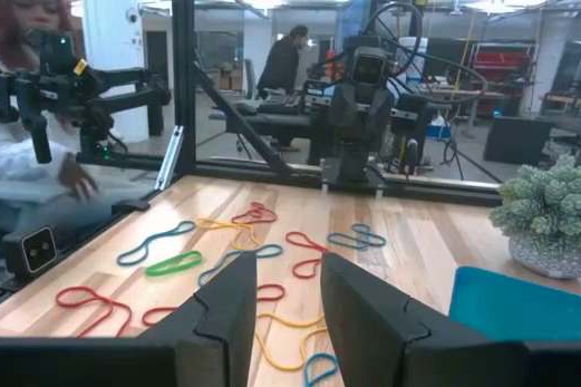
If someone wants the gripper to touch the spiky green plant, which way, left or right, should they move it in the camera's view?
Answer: Right.
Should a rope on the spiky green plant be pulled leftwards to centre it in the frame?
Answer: Yes.
